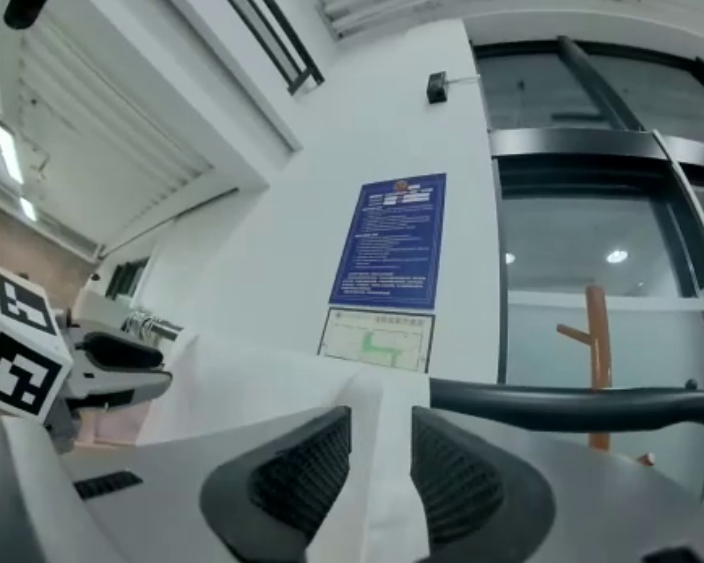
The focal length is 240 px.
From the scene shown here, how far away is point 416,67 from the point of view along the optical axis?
1.21 m

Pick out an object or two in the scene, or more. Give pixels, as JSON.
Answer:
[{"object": "rail", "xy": [581, 404]}]

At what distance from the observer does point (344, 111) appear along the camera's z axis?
50.33 inches

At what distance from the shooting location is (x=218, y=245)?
4.060ft

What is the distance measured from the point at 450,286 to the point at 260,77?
132.2 centimetres

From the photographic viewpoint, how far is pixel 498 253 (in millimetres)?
533

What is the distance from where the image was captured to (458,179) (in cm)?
68.3

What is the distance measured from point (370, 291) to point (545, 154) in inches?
41.03

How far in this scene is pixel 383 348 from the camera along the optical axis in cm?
56.8

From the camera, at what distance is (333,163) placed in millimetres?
1044

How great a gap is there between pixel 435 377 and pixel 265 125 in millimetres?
1406

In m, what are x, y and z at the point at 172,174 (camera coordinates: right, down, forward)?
(-1.480, -0.874, 1.714)

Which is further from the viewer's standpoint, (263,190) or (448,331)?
(263,190)

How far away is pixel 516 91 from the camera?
1854 millimetres

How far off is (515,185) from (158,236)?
289.3 centimetres

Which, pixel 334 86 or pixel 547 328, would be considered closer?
pixel 547 328

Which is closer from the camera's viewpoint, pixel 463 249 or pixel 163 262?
pixel 463 249

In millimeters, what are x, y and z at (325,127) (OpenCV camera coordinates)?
(-167, -885, 1285)
